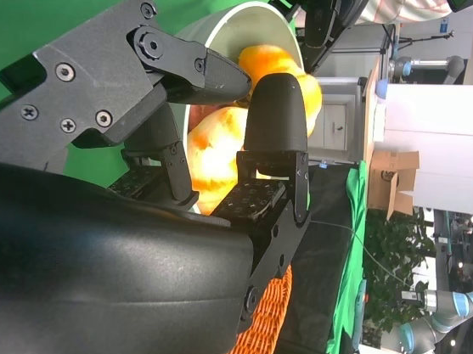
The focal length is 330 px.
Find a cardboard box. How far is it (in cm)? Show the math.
Pixel: (391, 176)
Edge pixels: (390, 216), (395, 152)
Span in pixels = √((395 - 390)² + (216 - 152)²) = 64 px
True span ≈ 45.9 cm
Distance = focal length × true span / span in pixels = 330 × 45.9 / 64 = 236.7 cm
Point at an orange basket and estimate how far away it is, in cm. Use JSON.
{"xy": [254, 349], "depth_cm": 41.3}
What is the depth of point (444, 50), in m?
4.045
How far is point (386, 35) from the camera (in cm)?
225.0
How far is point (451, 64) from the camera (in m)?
2.408
